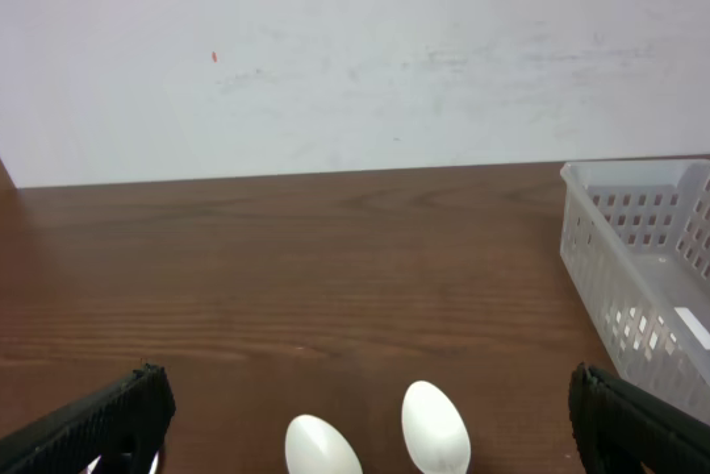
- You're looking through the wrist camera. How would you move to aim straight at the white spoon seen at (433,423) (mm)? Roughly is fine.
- 41 mm to the right / 141 mm down
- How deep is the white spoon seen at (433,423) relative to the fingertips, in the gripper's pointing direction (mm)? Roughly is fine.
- 111 mm
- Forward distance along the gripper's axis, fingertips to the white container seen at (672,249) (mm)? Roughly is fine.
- 279 mm
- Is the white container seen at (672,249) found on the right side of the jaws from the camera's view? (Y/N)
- Y
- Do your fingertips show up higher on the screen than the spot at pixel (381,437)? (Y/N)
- Y
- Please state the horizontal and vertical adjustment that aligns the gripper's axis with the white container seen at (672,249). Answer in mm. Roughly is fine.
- 286 mm to the right / 111 mm down
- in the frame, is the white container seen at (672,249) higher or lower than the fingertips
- higher
